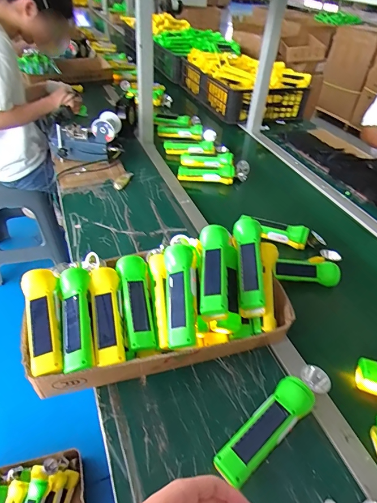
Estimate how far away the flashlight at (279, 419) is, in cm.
47.6
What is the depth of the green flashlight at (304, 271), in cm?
71.5
